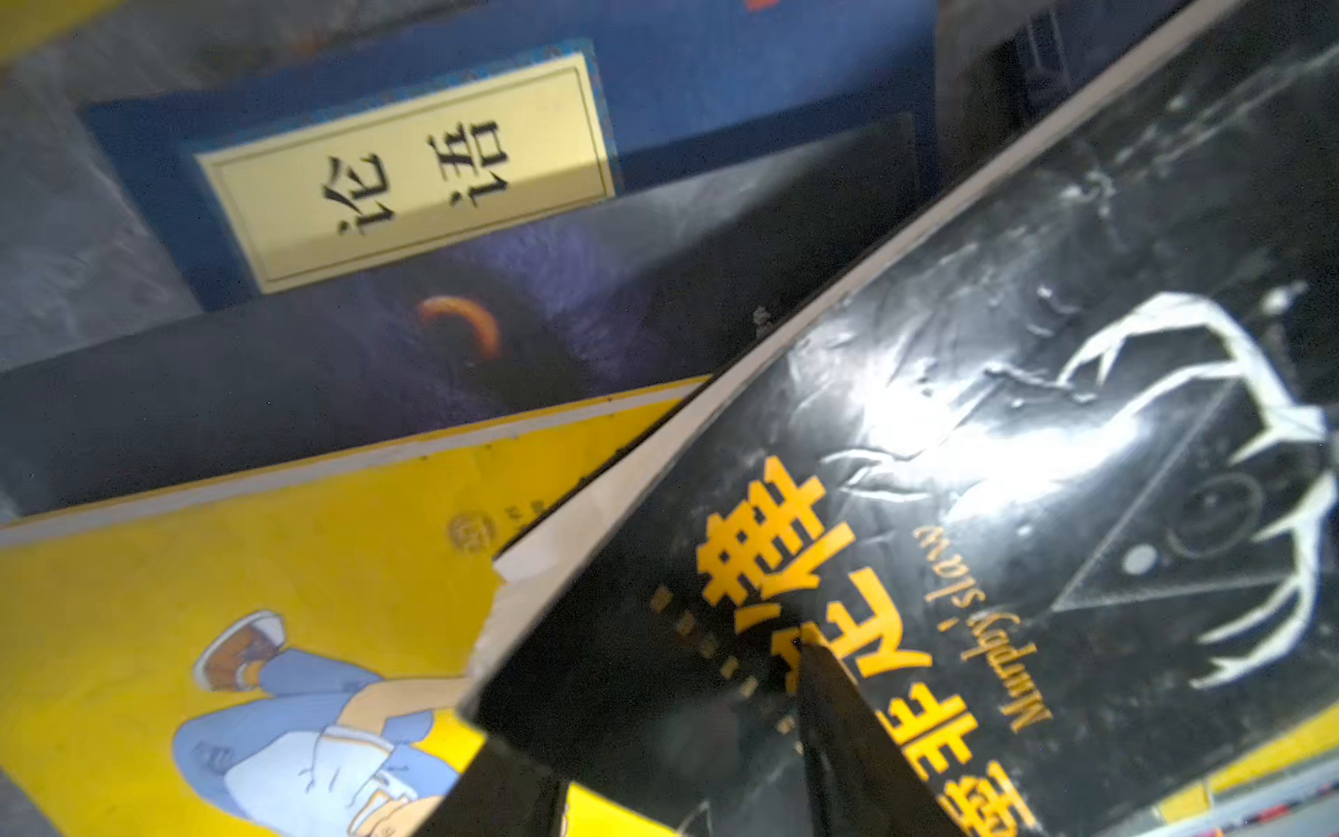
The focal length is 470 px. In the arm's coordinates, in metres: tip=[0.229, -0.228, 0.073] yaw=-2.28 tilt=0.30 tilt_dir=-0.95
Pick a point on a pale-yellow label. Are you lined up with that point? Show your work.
Pale-yellow label: pixel (341, 196)
Going straight down, the gripper lands at: (676, 678)
Error right in the image: about -0.081 m
Error up in the image: about 0.097 m
Image right, in the arm's axes = (cos(yaw), sin(yaw)) = (cos(-2.28), sin(-2.28)) = (-0.651, -0.759)
Image up, in the arm's axes = (-sin(yaw), cos(yaw)) = (0.759, -0.651)
Move = error right * image right + error up * image up = -0.081 * (-0.651, -0.759) + 0.097 * (0.759, -0.651) = (0.126, -0.002) m
Target = tip + move = (0.229, -0.228) + (0.126, -0.002) = (0.355, -0.230) m
Length of the move = sqrt(0.126^2 + (-0.002)^2) = 0.126 m
Lined up (within 0.02 m)? 0.126 >= 0.02, so no
